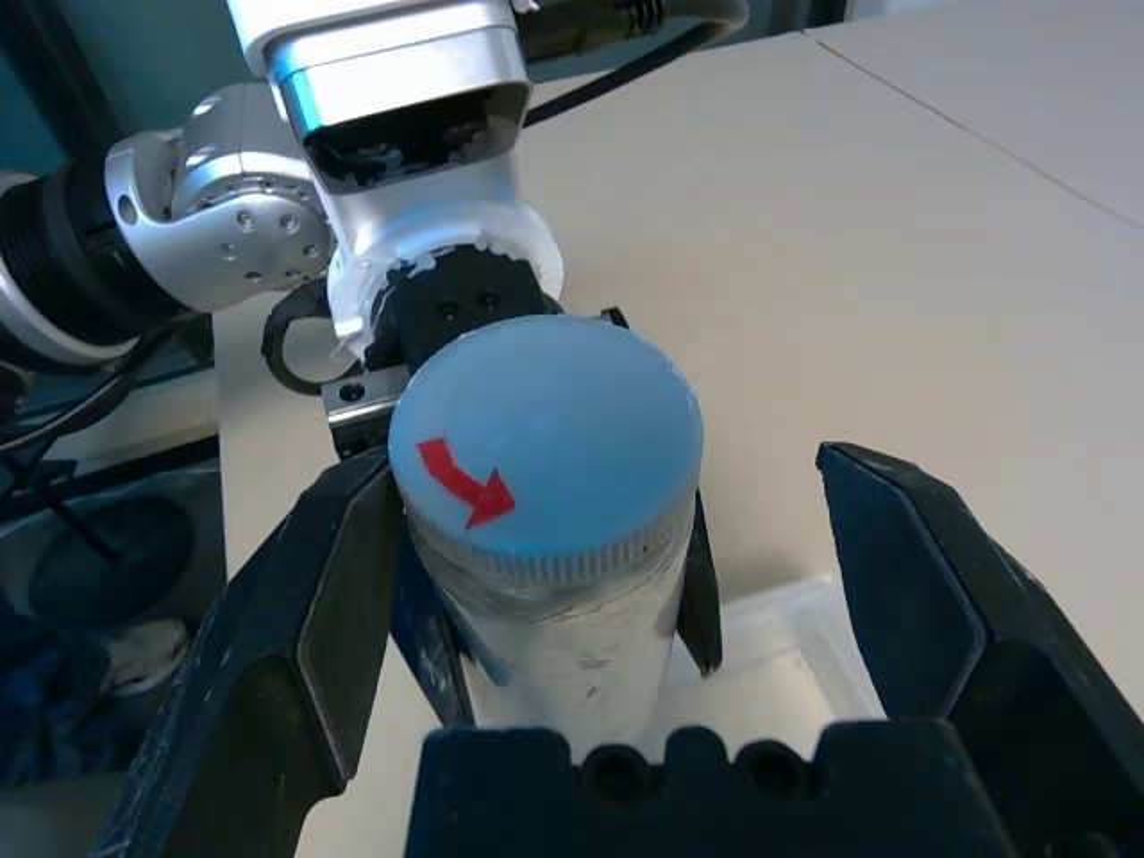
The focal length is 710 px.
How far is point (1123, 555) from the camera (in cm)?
31.6
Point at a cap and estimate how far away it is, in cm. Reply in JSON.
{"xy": [546, 437], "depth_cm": 12.0}
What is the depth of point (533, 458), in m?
0.117
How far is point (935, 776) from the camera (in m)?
0.059
